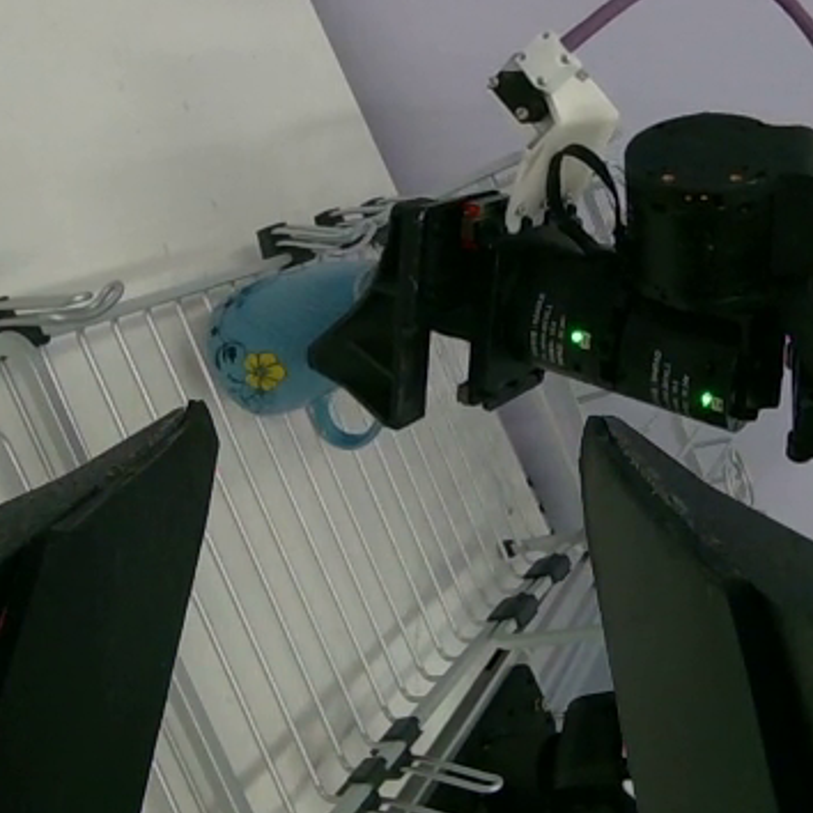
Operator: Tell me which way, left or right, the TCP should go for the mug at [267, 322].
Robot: Left
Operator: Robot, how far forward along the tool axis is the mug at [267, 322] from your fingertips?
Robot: 24.8 centimetres
